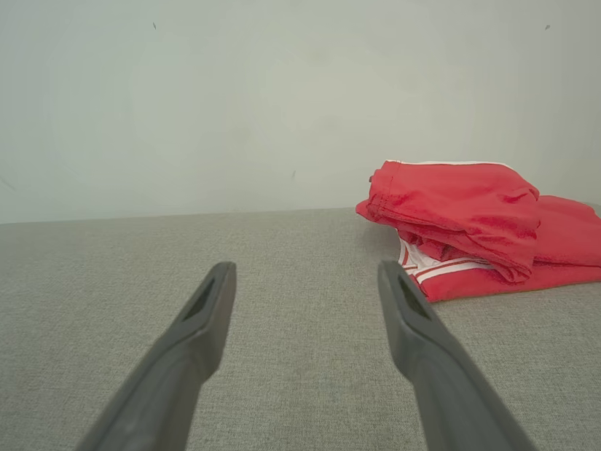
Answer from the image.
**Question:** Out of the surface at (99, 320) and the surface at (571, 189), which one is the farther away? Format: JSON
**Answer:** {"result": "surface at (571, 189)"}

**Question:** Out of the surface at (566, 184) and the surface at (328, 425), which one is the farther away? Format: JSON
**Answer:** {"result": "surface at (566, 184)"}

**Question:** Out of the surface at (361, 12) and the surface at (281, 379), which one is the farther away? Format: JSON
**Answer:** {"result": "surface at (361, 12)"}

**Question:** Kindly provide the distance between the surface at (99, 320) and the surface at (566, 184). Answer in cm. Format: JSON
**Answer:** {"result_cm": 64.5}

